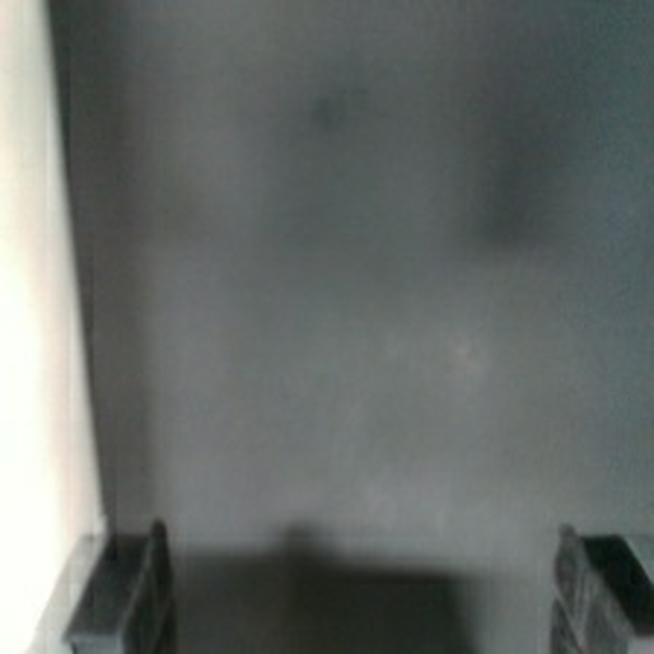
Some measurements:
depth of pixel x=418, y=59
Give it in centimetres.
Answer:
9.7 centimetres
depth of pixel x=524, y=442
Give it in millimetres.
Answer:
120 millimetres
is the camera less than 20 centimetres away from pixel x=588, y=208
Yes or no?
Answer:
Yes
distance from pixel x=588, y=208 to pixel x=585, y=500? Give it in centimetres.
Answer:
4.7 centimetres
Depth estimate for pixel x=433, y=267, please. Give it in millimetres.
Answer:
109 millimetres
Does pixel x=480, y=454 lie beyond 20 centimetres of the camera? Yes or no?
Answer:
No
